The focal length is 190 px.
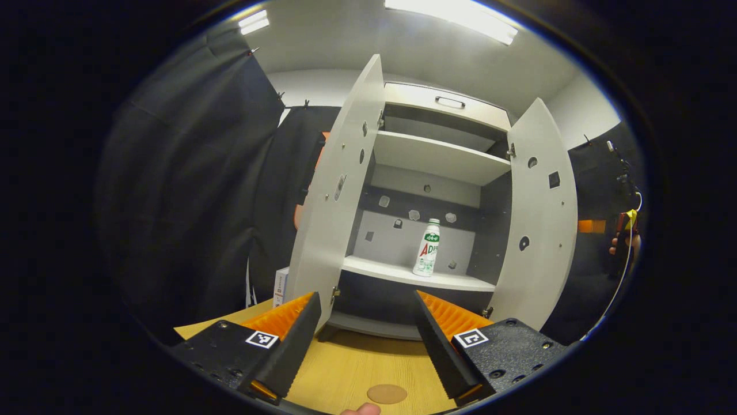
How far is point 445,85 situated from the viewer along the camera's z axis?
4.608 feet

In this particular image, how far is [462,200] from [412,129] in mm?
408

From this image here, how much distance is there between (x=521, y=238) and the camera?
0.355 m

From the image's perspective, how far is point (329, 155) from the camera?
0.802ft

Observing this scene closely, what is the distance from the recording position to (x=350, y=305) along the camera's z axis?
1.887ft

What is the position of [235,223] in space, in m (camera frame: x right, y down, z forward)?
(-0.653, 0.070, 0.745)

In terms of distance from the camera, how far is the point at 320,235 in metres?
0.282

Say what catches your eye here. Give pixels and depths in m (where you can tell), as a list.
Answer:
- white board cabinet (437, 155): 0.583 m
- white plastic bottle (426, 248): 0.525 m
- pale wood-grain table (345, 369)

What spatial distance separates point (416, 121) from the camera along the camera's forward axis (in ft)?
2.031

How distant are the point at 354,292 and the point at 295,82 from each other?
75.77 inches

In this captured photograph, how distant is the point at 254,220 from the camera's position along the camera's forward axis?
2.882ft

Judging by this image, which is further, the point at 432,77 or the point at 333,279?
the point at 432,77

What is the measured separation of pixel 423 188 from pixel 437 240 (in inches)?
12.53

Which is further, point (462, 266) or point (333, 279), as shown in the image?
point (462, 266)

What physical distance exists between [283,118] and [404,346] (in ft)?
5.122

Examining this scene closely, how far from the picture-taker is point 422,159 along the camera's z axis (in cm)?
64.5

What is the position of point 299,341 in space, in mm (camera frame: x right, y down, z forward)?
(-41, 90, 80)

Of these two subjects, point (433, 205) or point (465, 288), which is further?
point (433, 205)
